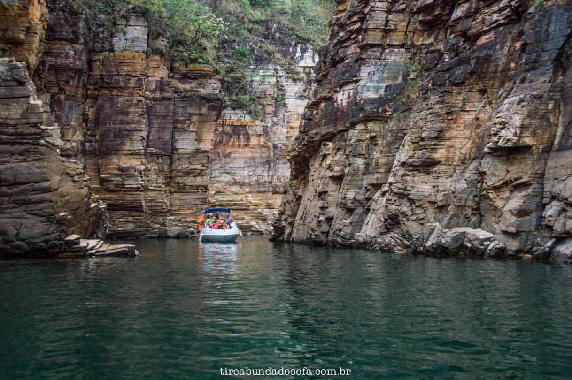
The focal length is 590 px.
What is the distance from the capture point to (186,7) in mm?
53625

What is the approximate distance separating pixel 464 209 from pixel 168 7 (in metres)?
36.3

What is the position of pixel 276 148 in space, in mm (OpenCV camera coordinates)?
(-1025, -4424, 62688)

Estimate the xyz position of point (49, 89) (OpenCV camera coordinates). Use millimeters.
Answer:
(-16897, -7184, 42000)

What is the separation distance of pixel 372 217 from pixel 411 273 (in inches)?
489

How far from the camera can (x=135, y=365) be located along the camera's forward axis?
8281mm

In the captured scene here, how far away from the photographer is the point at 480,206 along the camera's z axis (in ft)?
80.0

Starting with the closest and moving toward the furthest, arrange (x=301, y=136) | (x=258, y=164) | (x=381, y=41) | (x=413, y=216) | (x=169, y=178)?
1. (x=413, y=216)
2. (x=381, y=41)
3. (x=301, y=136)
4. (x=169, y=178)
5. (x=258, y=164)

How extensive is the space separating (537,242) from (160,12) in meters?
38.9

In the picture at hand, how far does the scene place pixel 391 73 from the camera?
3441cm

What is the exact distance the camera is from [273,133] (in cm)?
6375

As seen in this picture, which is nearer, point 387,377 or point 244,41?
point 387,377

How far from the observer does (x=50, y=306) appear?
1243 centimetres

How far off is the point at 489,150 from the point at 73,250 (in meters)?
17.2

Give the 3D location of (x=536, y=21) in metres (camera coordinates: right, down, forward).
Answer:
(10.18, -6.84, 23.94)

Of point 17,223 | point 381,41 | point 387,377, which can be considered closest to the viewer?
point 387,377

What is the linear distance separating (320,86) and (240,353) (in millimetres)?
34359

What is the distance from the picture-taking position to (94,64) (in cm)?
4575

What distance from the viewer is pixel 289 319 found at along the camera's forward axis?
1136 cm

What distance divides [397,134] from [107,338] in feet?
81.2

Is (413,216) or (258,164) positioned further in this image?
(258,164)

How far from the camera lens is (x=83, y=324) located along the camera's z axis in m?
10.7

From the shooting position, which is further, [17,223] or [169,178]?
[169,178]
